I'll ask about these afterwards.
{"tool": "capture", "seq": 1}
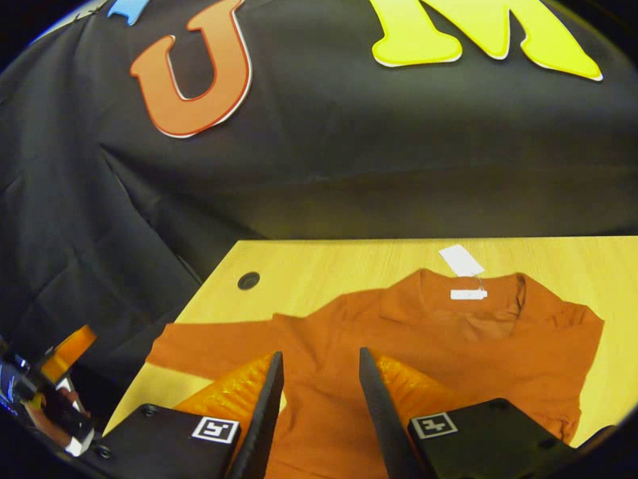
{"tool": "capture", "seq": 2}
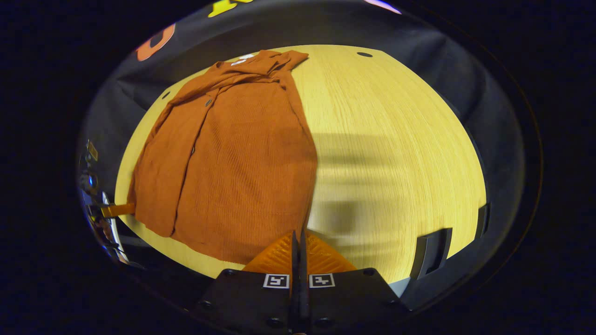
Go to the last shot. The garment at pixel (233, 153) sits 20.0 cm from the camera.
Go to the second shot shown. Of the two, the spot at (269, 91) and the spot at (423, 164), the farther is the spot at (269, 91).
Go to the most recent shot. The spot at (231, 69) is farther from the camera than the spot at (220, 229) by 11.0 cm.
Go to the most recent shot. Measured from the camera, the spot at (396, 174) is 16.4 cm away.
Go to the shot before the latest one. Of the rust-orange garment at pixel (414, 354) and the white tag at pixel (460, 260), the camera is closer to the rust-orange garment.
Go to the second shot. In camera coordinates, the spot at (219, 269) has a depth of 13.3 cm.
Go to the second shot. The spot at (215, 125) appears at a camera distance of 22.9 cm.
